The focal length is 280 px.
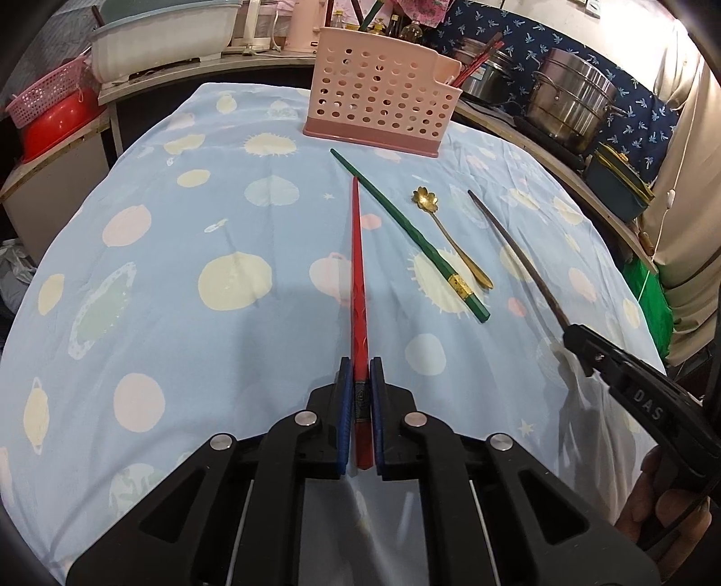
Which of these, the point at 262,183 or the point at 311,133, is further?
the point at 311,133

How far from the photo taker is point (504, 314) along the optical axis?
0.609 feet

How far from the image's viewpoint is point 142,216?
0.538 ft

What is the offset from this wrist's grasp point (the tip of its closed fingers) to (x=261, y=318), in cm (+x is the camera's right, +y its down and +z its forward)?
(-5.3, -2.1, 1.0)

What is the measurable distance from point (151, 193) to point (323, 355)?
0.211m

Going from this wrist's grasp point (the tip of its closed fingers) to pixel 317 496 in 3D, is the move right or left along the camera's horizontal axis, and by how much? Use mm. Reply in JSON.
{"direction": "left", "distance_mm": 18}

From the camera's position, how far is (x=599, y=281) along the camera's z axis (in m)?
0.254

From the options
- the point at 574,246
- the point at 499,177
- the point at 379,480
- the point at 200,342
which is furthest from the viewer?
the point at 499,177

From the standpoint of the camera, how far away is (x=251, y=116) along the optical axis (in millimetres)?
318

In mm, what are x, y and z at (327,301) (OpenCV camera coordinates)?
(-19, 5, 157)

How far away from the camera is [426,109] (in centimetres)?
28.4

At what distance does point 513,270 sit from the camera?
0.728ft

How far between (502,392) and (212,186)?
269mm

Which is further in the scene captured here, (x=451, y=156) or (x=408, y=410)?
(x=451, y=156)

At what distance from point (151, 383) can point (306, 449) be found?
96mm

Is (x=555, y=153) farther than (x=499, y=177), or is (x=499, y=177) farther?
(x=555, y=153)

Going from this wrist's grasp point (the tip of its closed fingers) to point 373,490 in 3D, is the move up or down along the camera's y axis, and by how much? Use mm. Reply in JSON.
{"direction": "down", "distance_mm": 51}

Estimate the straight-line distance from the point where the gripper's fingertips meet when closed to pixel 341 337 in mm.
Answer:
21

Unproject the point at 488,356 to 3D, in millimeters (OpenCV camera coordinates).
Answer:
(80, 40, 158)

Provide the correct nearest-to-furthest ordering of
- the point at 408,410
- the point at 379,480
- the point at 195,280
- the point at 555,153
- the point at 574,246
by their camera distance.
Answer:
the point at 408,410, the point at 379,480, the point at 195,280, the point at 574,246, the point at 555,153

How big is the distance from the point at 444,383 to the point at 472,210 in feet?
0.665

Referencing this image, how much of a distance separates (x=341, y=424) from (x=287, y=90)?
53.6 cm

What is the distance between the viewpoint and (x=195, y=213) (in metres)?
0.179

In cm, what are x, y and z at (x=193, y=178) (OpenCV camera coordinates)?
(-15.3, -10.4, 20.5)

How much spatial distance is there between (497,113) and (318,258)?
3.649 ft

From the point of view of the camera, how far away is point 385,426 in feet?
0.236

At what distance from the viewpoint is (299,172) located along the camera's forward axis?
0.243 metres
